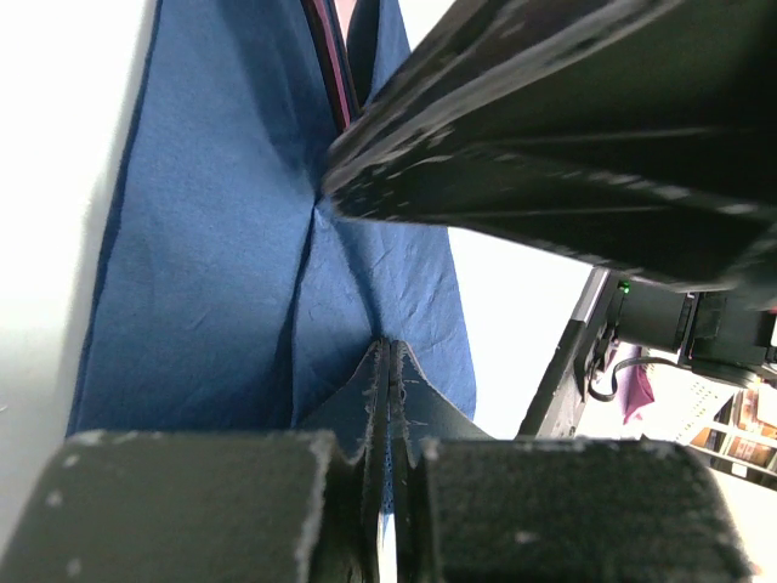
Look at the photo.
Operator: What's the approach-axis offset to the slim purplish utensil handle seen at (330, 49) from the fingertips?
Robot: 3.0 centimetres
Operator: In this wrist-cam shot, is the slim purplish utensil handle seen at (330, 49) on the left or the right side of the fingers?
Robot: Left
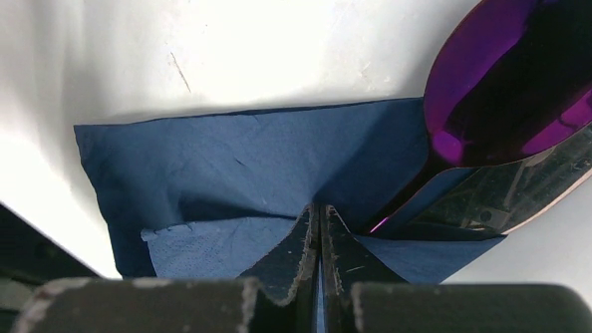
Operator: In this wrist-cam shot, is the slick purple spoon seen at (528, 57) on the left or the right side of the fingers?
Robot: Right
